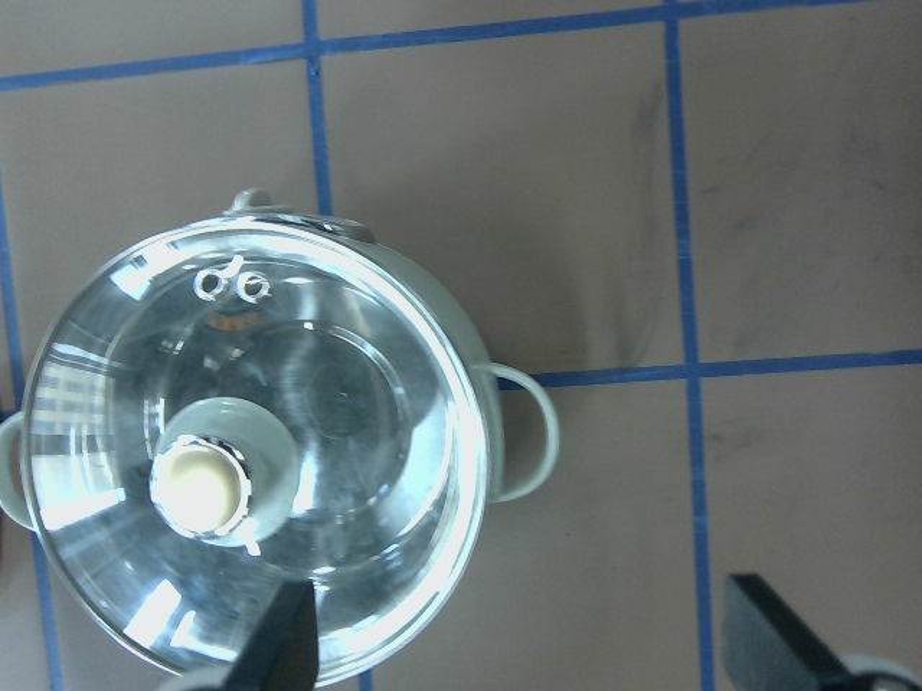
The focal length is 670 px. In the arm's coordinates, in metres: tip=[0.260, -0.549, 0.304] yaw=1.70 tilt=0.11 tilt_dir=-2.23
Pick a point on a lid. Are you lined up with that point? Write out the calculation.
Lid: pixel (254, 418)
Going straight down, the gripper lands at: (518, 422)
Offset right in the picture ≈ -0.120 m
Offset up in the picture ≈ 0.026 m
Picture right, in the arm's axes = (cos(yaw), sin(yaw)) = (cos(1.70), sin(1.70)) = (-0.129, 0.992)
Picture up, in the arm's axes = (-sin(yaw), cos(yaw)) = (-0.992, -0.129)
Move = offset right × picture right + offset up × picture up = -0.120 × (-0.129, 0.992) + 0.026 × (-0.992, -0.129) = (-0.010, -0.122) m
Goal = tip + move = (0.260, -0.549) + (-0.010, -0.122) = (0.250, -0.671) m
Distance to move = √((-0.010)² + (-0.122)²) = 0.122 m
Lined up (within 0.02 m)? 0.122 ≥ 0.02, so no
